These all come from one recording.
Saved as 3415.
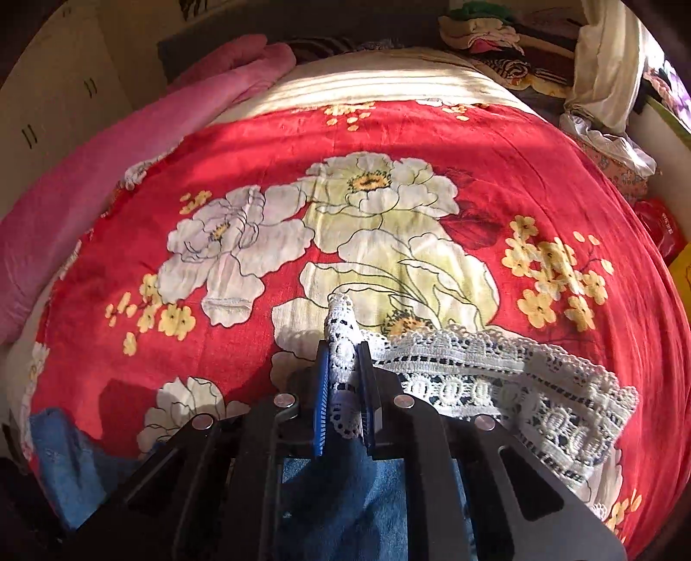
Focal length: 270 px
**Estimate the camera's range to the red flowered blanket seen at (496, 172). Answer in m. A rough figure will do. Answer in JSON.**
{"value_m": 0.24}

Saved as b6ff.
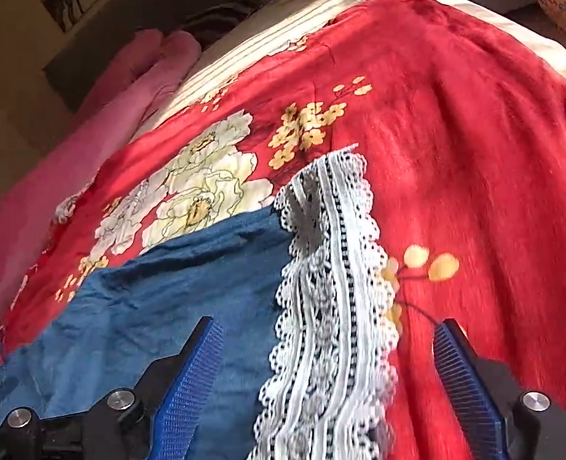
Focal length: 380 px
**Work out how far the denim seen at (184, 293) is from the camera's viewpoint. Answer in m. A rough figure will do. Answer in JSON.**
{"value_m": 0.27}

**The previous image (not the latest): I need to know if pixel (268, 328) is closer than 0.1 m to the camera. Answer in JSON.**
{"value": false}

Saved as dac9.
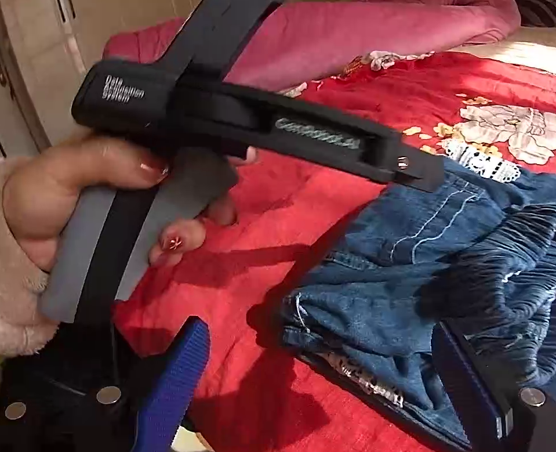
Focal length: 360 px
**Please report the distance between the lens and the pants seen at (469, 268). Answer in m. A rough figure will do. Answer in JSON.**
{"value_m": 0.16}

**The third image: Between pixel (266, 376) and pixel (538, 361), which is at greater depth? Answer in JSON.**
{"value": "pixel (266, 376)"}

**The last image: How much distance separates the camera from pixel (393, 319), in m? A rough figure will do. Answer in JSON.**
{"value_m": 0.17}

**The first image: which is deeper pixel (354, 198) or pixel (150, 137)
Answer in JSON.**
{"value": "pixel (150, 137)"}

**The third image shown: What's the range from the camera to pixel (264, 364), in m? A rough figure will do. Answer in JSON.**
{"value_m": 0.21}

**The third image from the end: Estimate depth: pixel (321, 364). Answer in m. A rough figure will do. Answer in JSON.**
{"value_m": 0.10}

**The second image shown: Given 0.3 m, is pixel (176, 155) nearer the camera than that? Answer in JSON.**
{"value": false}

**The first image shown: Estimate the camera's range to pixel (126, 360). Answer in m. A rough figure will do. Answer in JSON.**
{"value_m": 0.18}

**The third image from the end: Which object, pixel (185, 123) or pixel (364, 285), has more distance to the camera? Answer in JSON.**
{"value": "pixel (185, 123)"}

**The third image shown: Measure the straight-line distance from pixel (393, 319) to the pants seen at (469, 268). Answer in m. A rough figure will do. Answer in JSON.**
{"value_m": 0.05}

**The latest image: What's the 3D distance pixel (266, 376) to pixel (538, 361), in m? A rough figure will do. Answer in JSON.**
{"value_m": 0.16}

